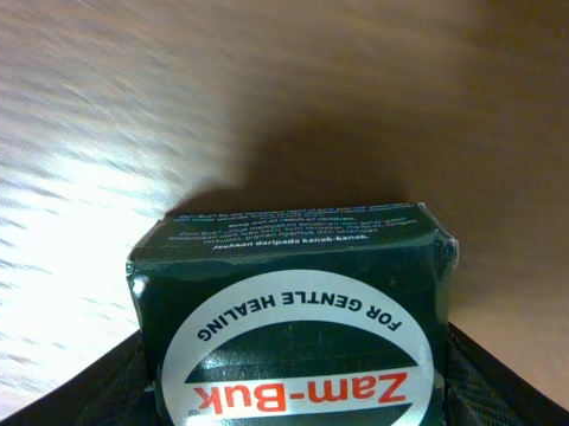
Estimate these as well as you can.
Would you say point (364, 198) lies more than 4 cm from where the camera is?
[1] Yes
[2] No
1

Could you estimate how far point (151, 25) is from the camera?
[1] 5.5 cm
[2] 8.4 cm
2

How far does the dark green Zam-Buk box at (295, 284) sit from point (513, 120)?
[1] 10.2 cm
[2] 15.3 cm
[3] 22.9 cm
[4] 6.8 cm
4

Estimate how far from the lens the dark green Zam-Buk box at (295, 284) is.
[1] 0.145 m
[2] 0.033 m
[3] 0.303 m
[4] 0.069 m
4

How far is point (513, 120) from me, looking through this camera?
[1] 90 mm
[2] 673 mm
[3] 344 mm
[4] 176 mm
1

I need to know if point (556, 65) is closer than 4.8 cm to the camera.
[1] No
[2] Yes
1

